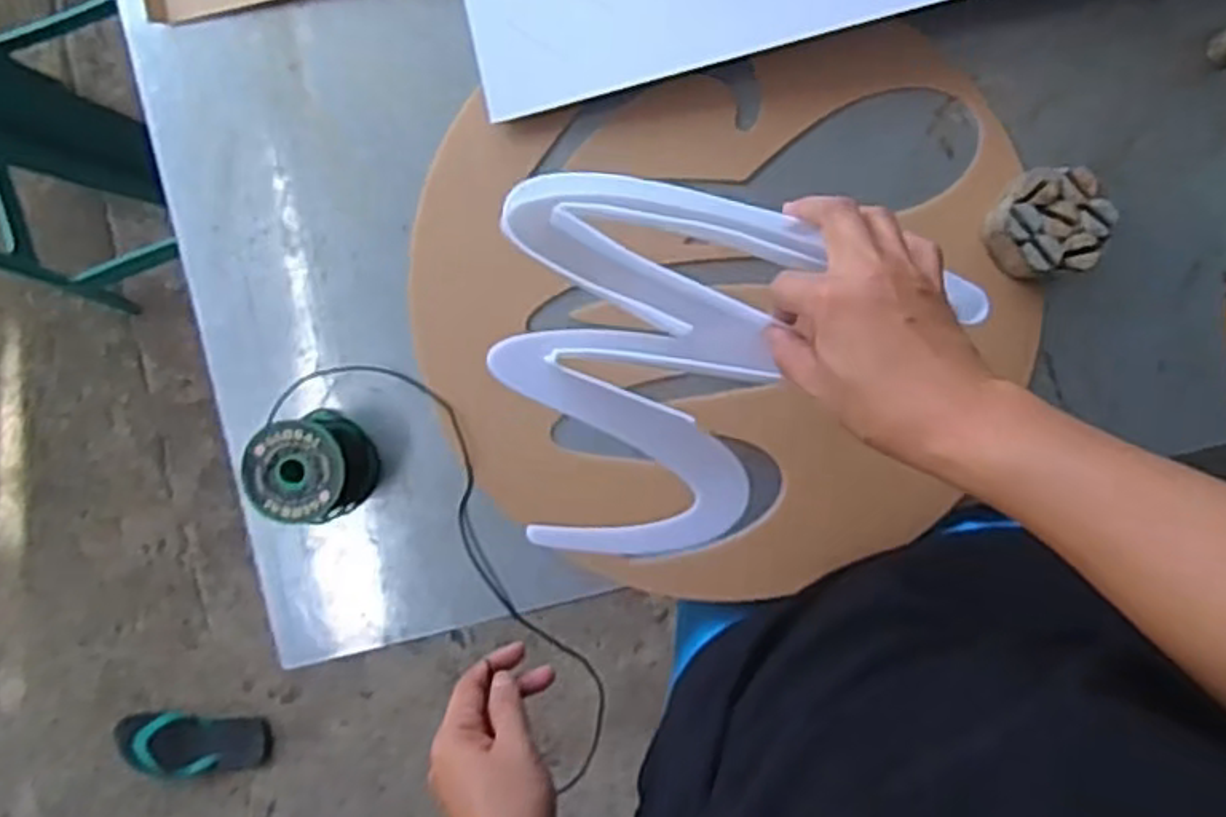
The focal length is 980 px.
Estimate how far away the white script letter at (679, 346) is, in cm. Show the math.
Endpoints: (654, 180), (654, 558)
Physical size ~ 21.4 cm
Size in the image = 558 - 180 = 378 px
Distance = focal length * physical size / size in the image = 980 * 21.4 / 378 = 55.5 cm
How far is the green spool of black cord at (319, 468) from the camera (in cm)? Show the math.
Endpoints: (239, 468), (382, 468)
Physical size ~ 10.2 cm
Size in the image = 382 - 239 = 143 px
Distance = focal length * physical size / size in the image = 980 * 10.2 / 143 = 69.9 cm
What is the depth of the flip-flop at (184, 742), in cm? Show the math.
Endpoints: (116, 746), (274, 746)
Physical size ~ 23.6 cm
Size in the image = 274 - 116 = 158 px
Distance = focal length * physical size / size in the image = 980 * 23.6 / 158 = 146.4 cm
